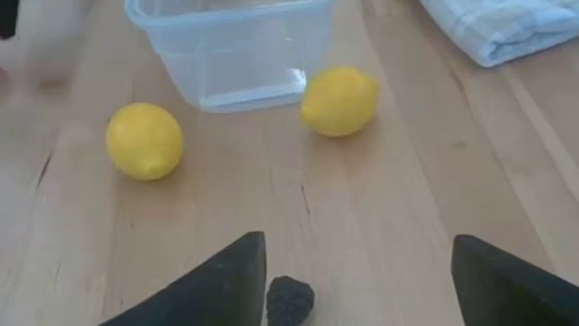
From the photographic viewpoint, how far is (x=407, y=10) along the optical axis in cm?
37.6

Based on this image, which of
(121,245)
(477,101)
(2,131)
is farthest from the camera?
(2,131)

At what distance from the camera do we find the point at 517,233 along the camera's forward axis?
0.229 m

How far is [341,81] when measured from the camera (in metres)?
0.264

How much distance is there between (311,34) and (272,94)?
5.5 cm

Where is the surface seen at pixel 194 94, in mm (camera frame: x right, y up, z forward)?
(-62, 44, 298)

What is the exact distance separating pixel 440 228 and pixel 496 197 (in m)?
0.040

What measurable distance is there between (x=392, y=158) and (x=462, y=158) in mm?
43

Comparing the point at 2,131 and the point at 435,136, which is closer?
the point at 435,136

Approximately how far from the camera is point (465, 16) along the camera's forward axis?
313 mm

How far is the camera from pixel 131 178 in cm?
28.4

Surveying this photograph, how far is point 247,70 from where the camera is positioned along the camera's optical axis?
0.923ft

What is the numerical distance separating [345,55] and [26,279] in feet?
0.844

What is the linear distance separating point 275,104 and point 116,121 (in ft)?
0.341

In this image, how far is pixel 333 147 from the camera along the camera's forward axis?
0.284m

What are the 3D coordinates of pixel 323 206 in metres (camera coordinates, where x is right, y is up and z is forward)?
(0.020, -0.026, 0.254)

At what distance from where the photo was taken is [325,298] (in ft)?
0.714

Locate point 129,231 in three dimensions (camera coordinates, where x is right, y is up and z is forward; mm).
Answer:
(-91, -39, 258)

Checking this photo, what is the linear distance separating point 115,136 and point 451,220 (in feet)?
0.650

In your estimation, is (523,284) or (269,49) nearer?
(523,284)

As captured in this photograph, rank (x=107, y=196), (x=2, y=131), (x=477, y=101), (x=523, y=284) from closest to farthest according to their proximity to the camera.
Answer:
(x=523, y=284) < (x=107, y=196) < (x=477, y=101) < (x=2, y=131)

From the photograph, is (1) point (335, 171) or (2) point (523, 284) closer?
(2) point (523, 284)

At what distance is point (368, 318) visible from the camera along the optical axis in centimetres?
20.8
